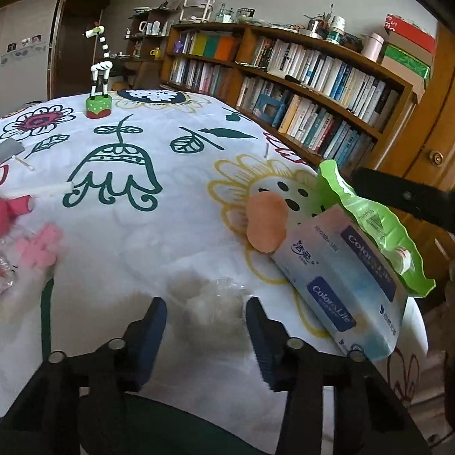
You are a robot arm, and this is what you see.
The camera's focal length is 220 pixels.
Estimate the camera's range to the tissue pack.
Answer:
Approximately 0.12 metres.
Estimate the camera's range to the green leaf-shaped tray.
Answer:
Approximately 0.22 metres.
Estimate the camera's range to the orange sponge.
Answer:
Approximately 0.16 metres.
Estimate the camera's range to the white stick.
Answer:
Approximately 0.15 metres.
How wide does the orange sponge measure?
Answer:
Approximately 0.03 metres.
